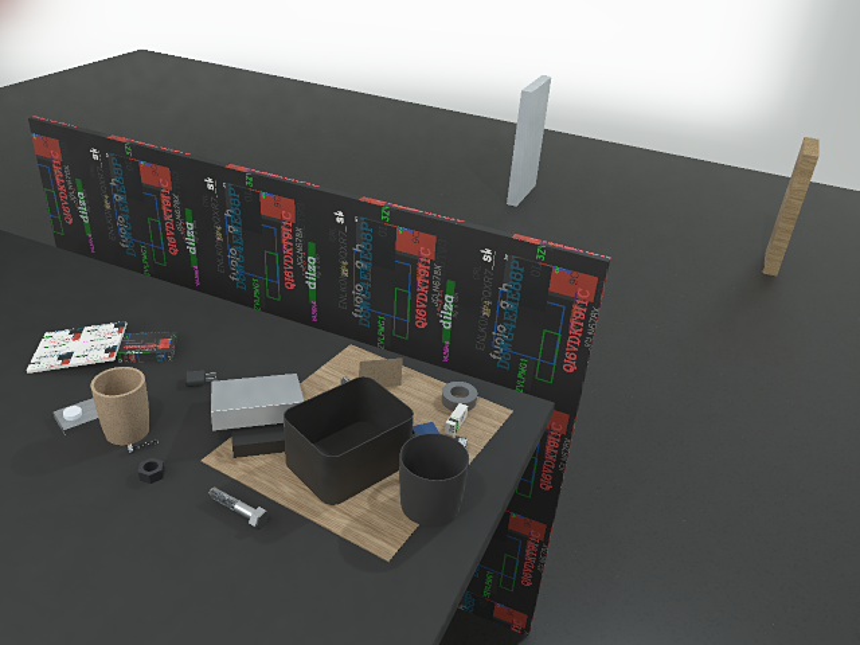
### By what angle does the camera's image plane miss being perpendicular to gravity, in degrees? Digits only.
58

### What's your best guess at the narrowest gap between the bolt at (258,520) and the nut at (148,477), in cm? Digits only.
8.6

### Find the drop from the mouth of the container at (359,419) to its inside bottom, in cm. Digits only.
8.9

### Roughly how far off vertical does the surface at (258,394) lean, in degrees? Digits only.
74

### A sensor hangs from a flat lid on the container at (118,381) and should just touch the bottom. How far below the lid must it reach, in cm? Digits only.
9.0

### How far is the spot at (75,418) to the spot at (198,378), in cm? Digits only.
19.5

